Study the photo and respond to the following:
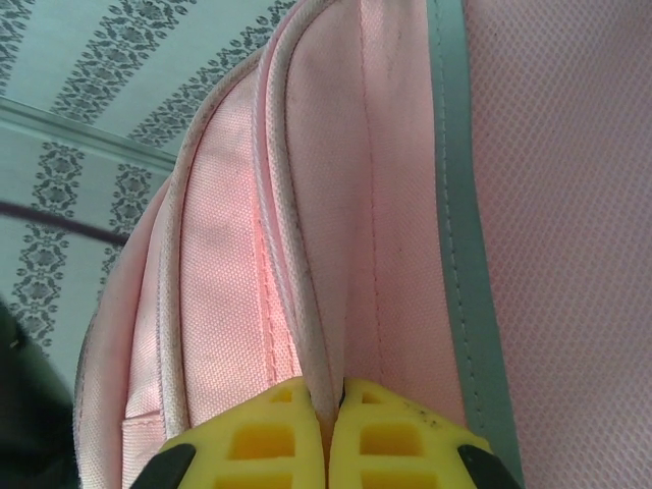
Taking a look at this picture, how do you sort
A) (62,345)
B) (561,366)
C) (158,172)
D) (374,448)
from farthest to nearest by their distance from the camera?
(158,172), (62,345), (561,366), (374,448)

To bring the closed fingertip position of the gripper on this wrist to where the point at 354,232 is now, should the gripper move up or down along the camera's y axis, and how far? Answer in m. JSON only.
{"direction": "up", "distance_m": 0.039}

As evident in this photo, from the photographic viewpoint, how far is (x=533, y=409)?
0.306 ft

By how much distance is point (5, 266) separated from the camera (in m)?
0.68

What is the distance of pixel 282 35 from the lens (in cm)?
9.5

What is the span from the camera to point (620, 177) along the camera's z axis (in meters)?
0.10

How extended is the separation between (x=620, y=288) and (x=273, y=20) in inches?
20.01

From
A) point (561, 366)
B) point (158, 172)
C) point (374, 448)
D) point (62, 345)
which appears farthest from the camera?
point (158, 172)

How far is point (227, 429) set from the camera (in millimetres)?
68

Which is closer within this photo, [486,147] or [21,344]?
[486,147]

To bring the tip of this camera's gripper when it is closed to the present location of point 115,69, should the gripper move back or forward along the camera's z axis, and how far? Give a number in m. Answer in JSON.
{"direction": "forward", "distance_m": 0.508}

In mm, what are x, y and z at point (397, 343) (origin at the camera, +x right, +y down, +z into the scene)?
(17, 23, 96)

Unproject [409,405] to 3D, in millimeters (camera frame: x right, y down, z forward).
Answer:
(16, 29, 75)

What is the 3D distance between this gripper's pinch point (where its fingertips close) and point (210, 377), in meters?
0.03

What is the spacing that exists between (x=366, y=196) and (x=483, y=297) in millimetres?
37

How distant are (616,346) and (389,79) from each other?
0.09 m

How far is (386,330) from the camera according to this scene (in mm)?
98

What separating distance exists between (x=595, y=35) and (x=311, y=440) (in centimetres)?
11.7

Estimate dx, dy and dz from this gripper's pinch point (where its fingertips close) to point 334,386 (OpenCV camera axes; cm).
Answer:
(0.1, -0.7, -1.1)

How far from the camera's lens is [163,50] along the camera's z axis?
55.3 centimetres

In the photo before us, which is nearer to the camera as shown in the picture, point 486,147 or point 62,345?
point 486,147

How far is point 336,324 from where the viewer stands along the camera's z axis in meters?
0.08

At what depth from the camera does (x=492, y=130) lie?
0.323ft

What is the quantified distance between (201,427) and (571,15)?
0.13 m

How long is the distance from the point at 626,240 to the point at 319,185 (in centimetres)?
7.6

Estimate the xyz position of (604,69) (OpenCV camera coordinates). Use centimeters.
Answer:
(7.1, -4.6, 10.1)

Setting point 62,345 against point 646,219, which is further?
point 62,345
